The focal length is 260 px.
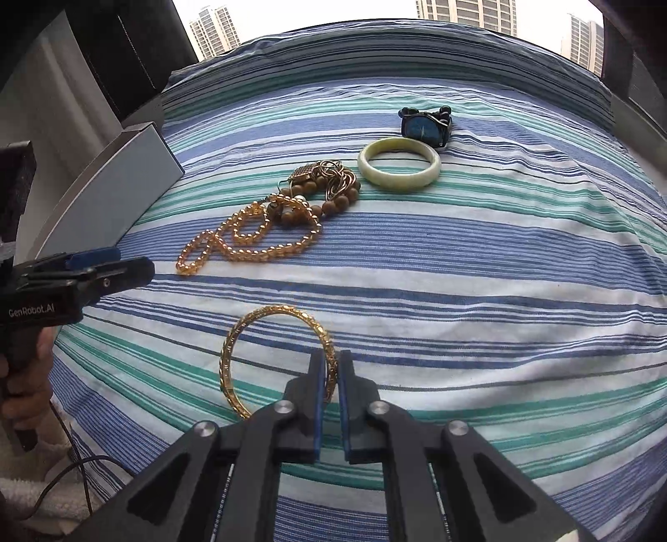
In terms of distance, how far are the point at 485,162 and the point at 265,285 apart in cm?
23.7

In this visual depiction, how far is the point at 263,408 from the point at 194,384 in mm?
107

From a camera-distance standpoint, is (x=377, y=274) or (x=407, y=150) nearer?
(x=377, y=274)

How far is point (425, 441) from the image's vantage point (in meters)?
0.063

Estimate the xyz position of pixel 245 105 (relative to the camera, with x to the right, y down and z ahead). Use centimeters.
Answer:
(-17.8, -38.1, 41.7)

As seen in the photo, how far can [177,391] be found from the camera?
14.9 centimetres

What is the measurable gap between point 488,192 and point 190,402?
0.286 meters

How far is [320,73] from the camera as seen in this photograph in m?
0.398

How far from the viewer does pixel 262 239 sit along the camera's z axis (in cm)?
20.0

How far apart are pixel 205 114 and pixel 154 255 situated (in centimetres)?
48.2

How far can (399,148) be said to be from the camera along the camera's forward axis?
22.6 cm

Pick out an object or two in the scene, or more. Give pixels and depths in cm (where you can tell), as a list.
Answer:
- gold bangle [249,355]
- pale green bangle [399,169]
- bed [479,259]: 15.3 cm

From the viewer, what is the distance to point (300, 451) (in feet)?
0.206

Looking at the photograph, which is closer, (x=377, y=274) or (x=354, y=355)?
(x=354, y=355)

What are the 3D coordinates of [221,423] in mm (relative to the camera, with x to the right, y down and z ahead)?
(-67, 85, 133)

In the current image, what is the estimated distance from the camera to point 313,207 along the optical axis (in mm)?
193

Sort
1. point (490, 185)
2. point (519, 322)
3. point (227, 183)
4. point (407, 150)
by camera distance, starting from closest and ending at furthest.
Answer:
point (519, 322)
point (490, 185)
point (407, 150)
point (227, 183)

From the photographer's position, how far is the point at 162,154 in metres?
0.259
